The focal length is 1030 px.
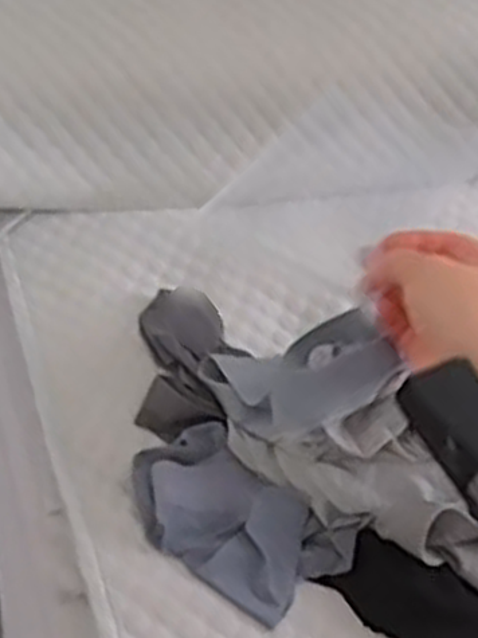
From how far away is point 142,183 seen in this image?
78.9 centimetres

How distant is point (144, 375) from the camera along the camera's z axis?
26.72 inches

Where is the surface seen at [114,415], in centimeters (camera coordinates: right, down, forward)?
(-7.9, 6.2, 65.5)

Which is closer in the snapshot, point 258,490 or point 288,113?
point 258,490

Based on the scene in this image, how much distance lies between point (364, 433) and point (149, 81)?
0.33 meters

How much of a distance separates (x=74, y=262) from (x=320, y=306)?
0.18 metres

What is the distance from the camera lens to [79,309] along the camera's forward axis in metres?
0.71

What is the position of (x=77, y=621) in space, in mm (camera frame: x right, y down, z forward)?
(-90, 168, 570)

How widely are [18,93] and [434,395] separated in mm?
450

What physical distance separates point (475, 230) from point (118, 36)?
312mm

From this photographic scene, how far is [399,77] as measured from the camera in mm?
798

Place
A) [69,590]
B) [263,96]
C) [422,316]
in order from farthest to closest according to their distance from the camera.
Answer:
[263,96]
[69,590]
[422,316]

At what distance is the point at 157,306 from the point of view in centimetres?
71.4

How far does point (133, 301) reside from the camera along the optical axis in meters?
0.72

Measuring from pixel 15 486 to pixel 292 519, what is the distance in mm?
178

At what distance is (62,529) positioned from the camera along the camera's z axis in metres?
0.60

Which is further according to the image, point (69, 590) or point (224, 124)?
point (224, 124)

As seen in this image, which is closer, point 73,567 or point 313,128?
point 73,567

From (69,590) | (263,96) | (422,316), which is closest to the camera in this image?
(422,316)

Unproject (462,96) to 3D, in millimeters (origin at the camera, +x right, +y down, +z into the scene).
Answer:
(175, -174, 802)

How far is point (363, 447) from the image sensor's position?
58.7 centimetres

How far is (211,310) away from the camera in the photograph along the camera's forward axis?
0.71 metres

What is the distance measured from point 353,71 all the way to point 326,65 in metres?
0.02
